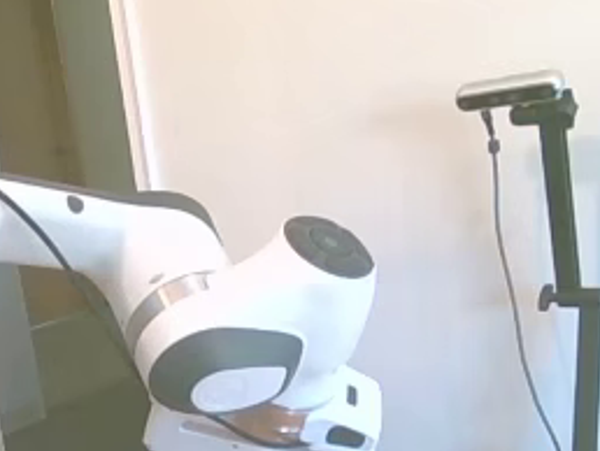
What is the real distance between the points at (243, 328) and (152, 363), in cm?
6.5
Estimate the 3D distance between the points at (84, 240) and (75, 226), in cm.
1.7
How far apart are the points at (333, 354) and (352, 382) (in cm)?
9.8
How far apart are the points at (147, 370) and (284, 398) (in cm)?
12.5
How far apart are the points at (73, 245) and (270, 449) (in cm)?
24.8
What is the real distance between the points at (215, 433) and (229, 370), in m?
0.170
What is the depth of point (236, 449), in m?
0.780
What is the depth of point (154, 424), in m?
0.772
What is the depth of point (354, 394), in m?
0.745
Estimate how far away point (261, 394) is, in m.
0.642
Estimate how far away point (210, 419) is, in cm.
75.8
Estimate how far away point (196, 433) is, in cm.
77.3
